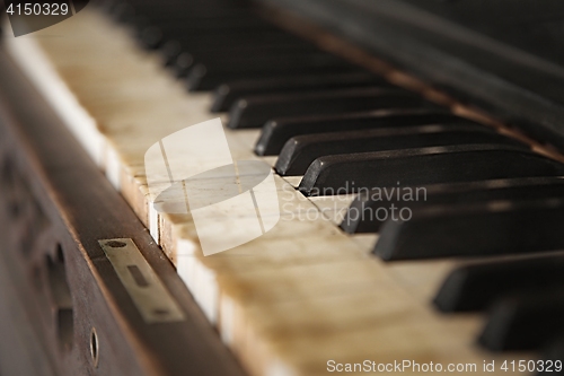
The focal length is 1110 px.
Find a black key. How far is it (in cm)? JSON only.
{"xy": [379, 142], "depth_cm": 36.4}
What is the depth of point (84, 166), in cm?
39.6
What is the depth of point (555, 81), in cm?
37.3
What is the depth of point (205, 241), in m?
0.304
